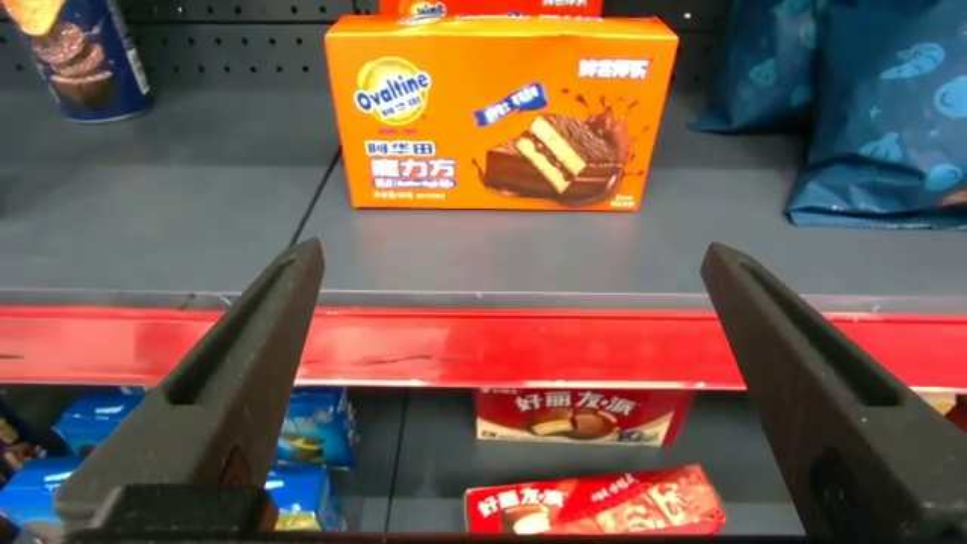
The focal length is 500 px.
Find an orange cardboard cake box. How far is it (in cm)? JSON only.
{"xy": [499, 112], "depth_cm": 28.7}
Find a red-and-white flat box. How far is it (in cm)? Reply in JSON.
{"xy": [582, 416], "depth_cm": 65.4}
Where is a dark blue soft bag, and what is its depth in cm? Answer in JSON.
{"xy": [875, 105], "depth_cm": 29.7}
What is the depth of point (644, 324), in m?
0.254
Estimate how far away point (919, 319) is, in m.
0.252
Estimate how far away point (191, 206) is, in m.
0.326
